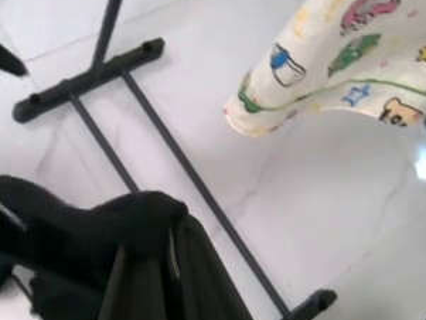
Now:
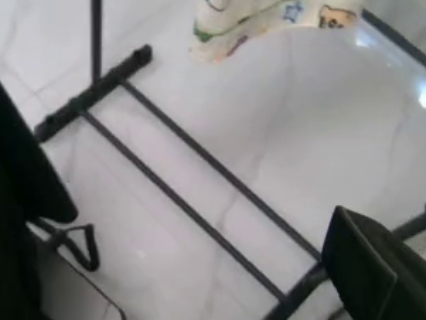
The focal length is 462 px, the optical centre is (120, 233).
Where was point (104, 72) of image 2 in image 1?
[107, 58]
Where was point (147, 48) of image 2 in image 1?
[160, 43]
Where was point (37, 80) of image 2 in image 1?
[30, 46]
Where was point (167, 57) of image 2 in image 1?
[177, 56]
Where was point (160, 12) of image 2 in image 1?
[182, 3]
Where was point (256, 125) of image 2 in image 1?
[255, 157]
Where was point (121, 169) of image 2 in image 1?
[102, 173]
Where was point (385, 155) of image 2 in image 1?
[374, 218]
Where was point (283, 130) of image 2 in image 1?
[280, 169]
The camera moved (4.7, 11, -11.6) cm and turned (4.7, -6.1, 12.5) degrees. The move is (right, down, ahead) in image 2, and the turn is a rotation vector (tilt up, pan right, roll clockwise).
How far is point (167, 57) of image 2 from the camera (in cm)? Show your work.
Same point in image 1: (177, 56)
Lens distortion: small
Corrected for the turn = (177, 56) rotated by (-4.7, 6.1, -12.5) degrees = (190, 83)
Disparity in y = 83 - 57 = 26 px
Pixels from centre = 83 - 233 = -150 px
Depth = (focal length * move down - pixels from centre * move ahead) / disparity = (462 * 11 - (-150) * (-11.6)) / 26 = (5082 - 1740) / 26 = 3342 / 26 = 128.5 cm
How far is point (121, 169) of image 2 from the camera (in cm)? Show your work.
Same point in image 1: (102, 173)
Lens distortion: small
Corrected for the turn = (102, 173) rotated by (-4.7, 6.1, -12.5) degrees = (142, 211)
Disparity in y = 211 - 169 = 42 px
Pixels from centre = 211 - 233 = -22 px
Depth = (focal length * move down - pixels from centre * move ahead) / disparity = (462 * 11 - (-22) * (-11.6)) / 42 = (5082 - 255.2) / 42 = 4826.8 / 42 = 114.9 cm
